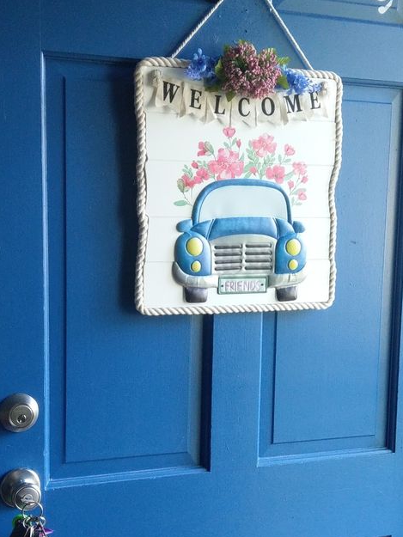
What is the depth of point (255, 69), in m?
1.45
